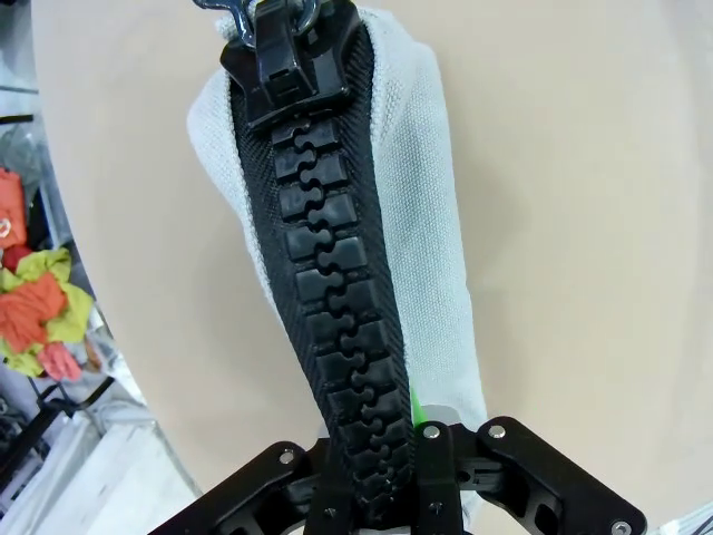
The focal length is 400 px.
Query: Need depth of the point at x=277, y=370 from the camera.
A) 0.20 metres
B) 0.10 metres
C) 0.77 metres
D) 0.39 metres
Result: A) 0.20 metres
Query: Please estimate how far the point at x=277, y=370 lies from the point at x=52, y=264.
A) 1.21 metres
B) 0.39 metres
C) 0.69 metres
Result: A) 1.21 metres
Query: How distant is the point at x=48, y=255 from the point at x=593, y=235?
A) 0.79 metres
B) 1.34 metres
Result: B) 1.34 metres
